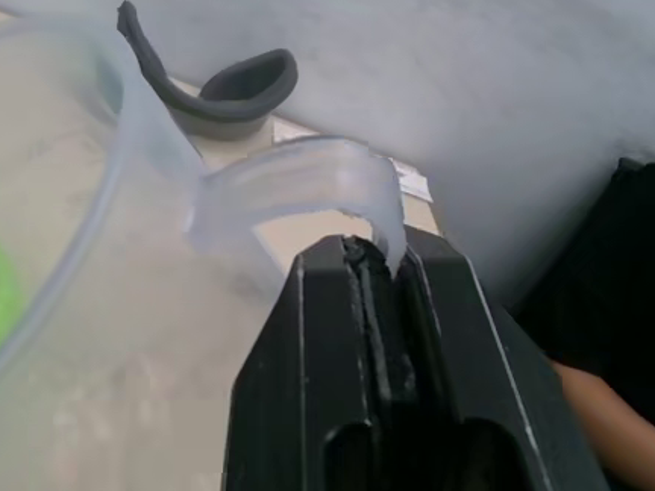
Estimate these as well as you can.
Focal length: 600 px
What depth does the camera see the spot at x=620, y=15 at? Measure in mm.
707 mm
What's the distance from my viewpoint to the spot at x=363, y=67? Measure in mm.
700 mm
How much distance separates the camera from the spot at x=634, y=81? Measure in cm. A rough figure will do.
77 cm
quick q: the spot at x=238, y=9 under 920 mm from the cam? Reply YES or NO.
YES
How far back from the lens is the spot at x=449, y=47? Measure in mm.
701 mm
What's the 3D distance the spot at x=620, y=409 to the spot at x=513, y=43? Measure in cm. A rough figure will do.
45 cm
